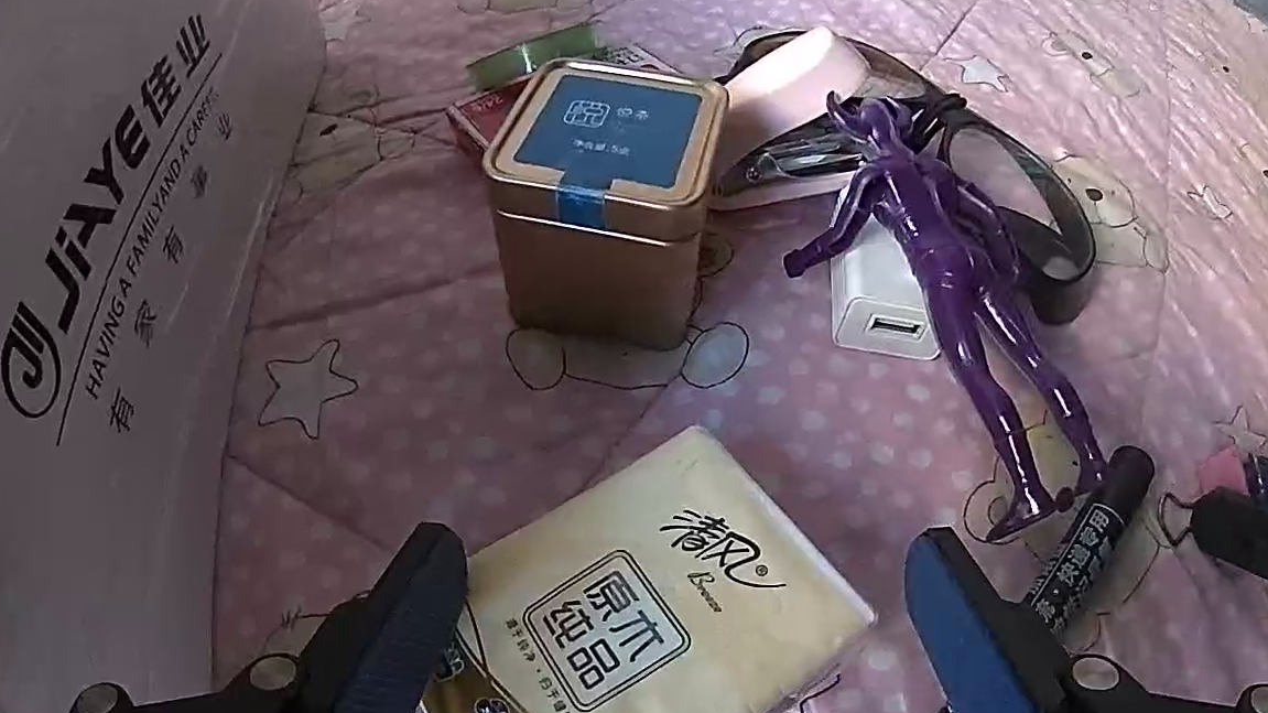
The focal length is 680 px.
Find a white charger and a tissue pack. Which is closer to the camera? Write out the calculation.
White charger: pixel (881, 302), depth ≈ 16.0 cm
Tissue pack: pixel (656, 633), depth ≈ 10.7 cm
Comparison: 10.7 < 16.0
Closer: tissue pack
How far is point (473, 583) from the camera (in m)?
0.11
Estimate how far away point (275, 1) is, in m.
0.17
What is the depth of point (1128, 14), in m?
0.34
